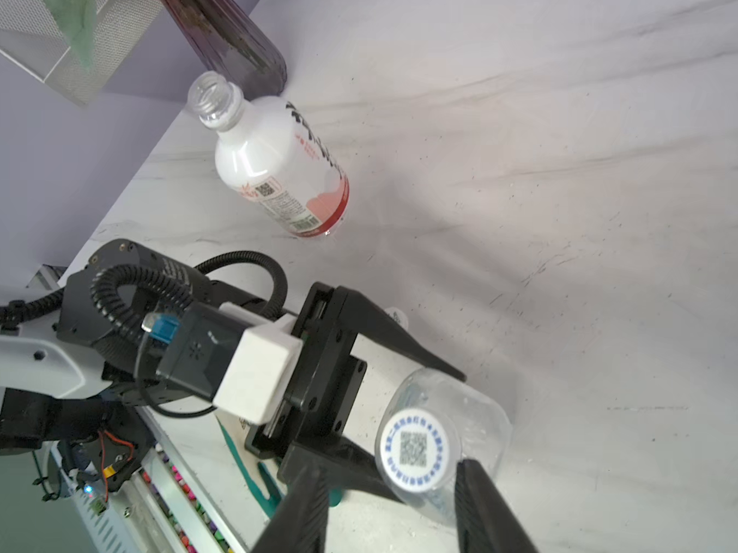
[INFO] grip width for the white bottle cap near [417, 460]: 3.0cm.
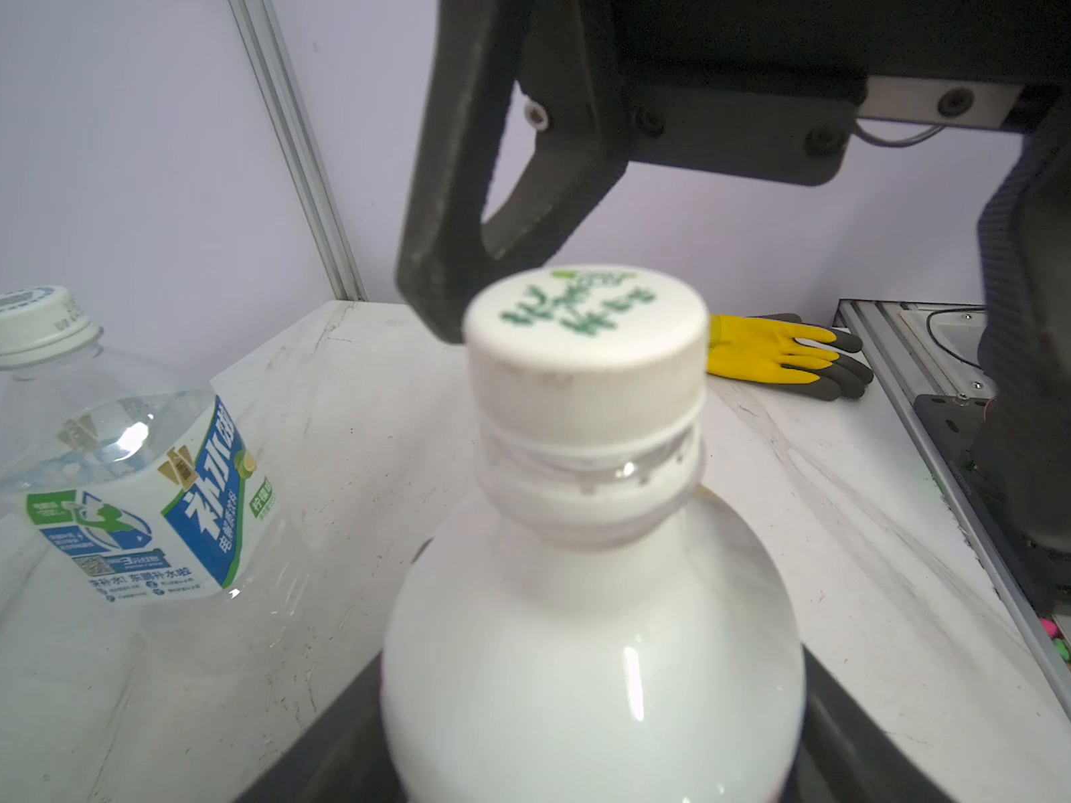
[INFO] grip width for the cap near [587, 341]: 2.7cm.
